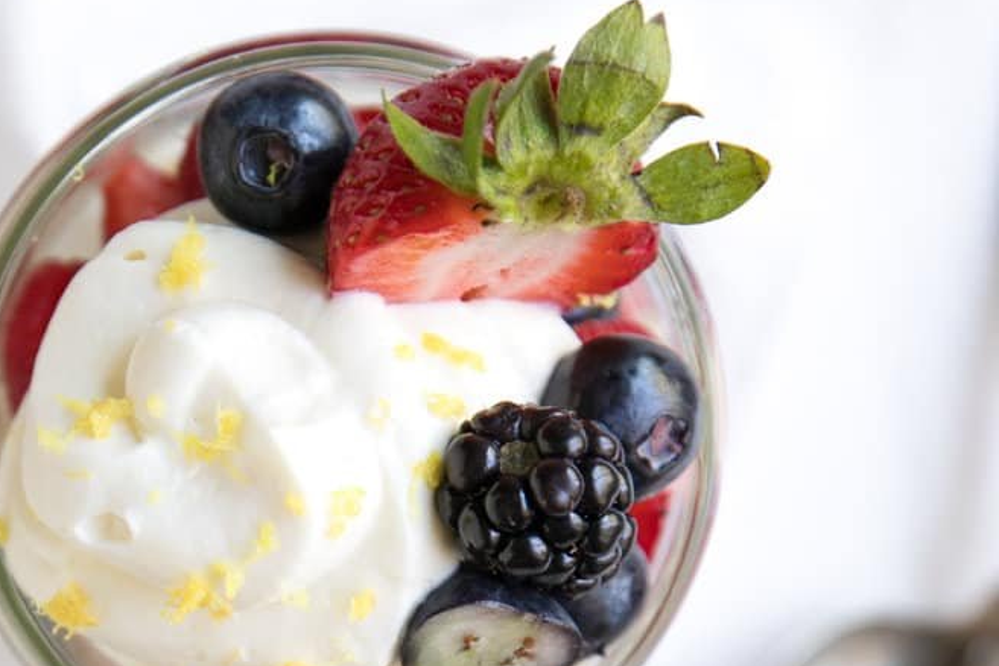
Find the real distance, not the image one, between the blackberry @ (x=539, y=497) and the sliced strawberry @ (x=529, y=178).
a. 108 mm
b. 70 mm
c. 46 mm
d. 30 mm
d.
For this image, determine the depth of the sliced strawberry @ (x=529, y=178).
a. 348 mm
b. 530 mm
a.
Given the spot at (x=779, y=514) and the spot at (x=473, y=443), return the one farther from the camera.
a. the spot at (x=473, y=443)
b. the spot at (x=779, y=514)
b.
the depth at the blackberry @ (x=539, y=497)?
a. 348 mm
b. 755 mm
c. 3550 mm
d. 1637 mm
a.
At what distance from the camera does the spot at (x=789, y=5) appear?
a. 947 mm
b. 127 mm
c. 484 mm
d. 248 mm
c.
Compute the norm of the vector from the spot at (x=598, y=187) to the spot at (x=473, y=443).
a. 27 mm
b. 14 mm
a.
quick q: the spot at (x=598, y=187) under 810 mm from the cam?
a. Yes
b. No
a.
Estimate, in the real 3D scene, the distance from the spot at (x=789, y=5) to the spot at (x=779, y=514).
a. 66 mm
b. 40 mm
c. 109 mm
a.
